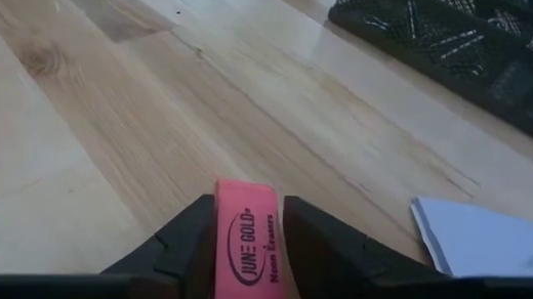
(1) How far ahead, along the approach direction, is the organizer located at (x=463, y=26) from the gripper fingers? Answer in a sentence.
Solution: I'd say 9.0 cm.
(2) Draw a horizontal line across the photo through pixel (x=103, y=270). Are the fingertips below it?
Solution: No.
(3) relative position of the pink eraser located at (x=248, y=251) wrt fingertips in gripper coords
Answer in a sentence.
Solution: That's 0.2 cm left, 0.1 cm down and 2.1 cm back.
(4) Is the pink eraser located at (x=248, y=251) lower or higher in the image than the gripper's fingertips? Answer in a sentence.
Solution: The pink eraser located at (x=248, y=251) is lower in the image.
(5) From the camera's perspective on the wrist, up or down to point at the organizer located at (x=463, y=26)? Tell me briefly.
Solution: Up, in the camera frame.
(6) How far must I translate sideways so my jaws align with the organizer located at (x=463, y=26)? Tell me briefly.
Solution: 11.8 cm right, approximately.
